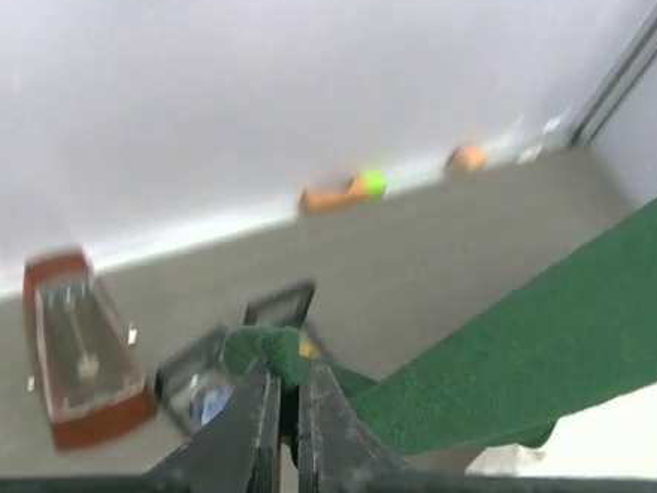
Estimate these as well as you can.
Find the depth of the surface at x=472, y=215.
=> 79.4 cm
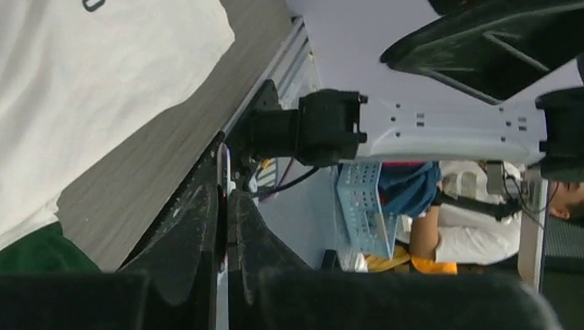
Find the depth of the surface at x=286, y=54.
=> 75.6 cm
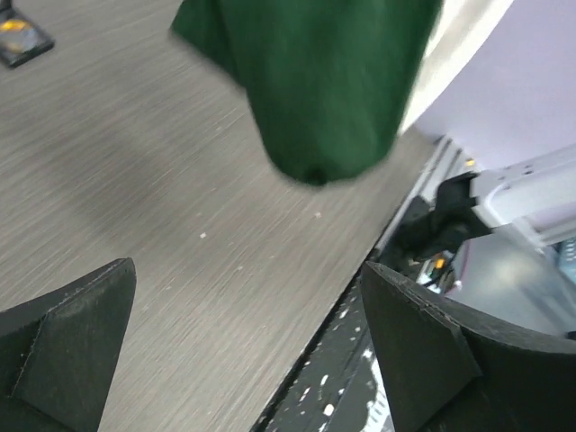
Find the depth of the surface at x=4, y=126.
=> 41.6 cm
